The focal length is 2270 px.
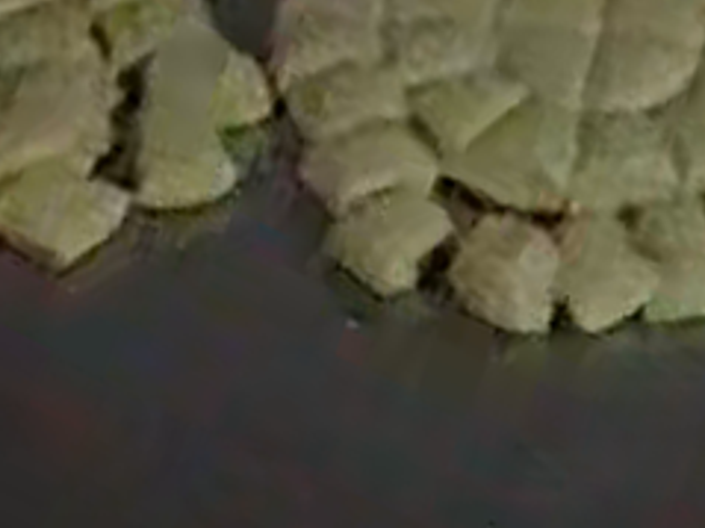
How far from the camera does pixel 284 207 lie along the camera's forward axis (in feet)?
2.479

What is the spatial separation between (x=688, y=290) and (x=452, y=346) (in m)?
0.080

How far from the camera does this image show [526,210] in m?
0.746

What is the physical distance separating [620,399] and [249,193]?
14.9 centimetres

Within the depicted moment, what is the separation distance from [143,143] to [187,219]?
3.5 centimetres

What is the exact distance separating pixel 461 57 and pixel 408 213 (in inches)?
2.72

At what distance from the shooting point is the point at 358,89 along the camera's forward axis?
781 millimetres

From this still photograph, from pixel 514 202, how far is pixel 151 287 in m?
0.121

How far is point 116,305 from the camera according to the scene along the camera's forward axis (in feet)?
2.444

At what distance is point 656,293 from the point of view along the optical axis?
73.0 centimetres

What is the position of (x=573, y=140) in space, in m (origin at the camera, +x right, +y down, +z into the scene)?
(0.074, -0.042, 0.764)

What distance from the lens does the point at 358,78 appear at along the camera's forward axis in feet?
2.576

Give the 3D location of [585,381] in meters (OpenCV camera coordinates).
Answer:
(0.073, 0.037, 0.709)

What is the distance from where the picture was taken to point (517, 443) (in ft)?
2.305

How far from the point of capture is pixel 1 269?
0.751 meters

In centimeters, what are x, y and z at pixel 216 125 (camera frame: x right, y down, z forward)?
(-4.5, -4.7, 78.0)

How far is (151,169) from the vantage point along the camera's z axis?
0.771 meters

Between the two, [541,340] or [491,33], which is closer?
[541,340]

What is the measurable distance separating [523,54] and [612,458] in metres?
0.166
